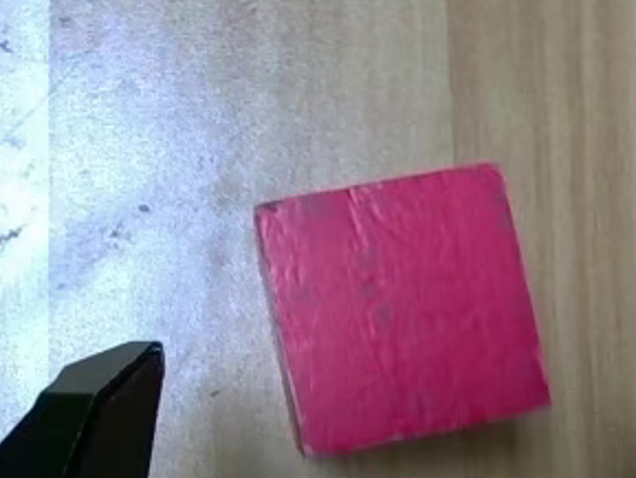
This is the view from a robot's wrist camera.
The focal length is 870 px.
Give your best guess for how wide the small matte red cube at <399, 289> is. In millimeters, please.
40 mm
